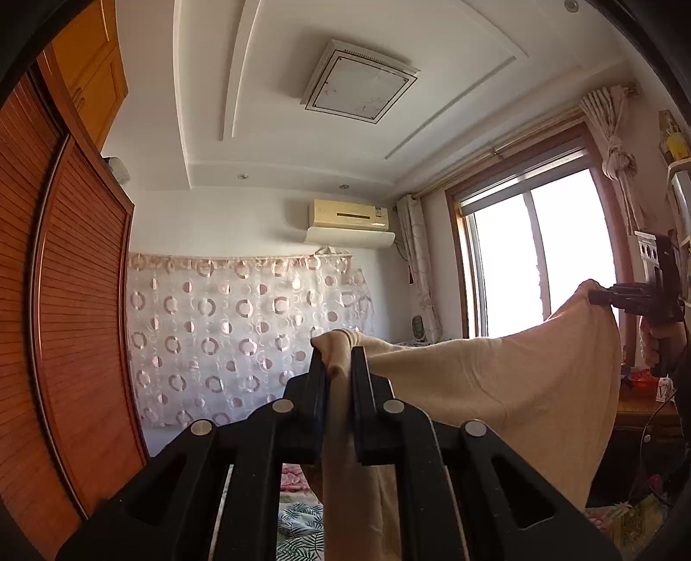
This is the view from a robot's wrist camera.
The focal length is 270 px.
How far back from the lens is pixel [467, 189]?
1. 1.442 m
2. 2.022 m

2

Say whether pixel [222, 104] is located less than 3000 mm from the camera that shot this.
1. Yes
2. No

1

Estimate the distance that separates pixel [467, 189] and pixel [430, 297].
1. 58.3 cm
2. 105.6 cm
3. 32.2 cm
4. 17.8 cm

2

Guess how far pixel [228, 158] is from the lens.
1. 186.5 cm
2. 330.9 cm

1

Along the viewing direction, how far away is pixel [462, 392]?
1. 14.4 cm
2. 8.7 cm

1

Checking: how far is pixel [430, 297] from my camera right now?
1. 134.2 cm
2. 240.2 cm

2

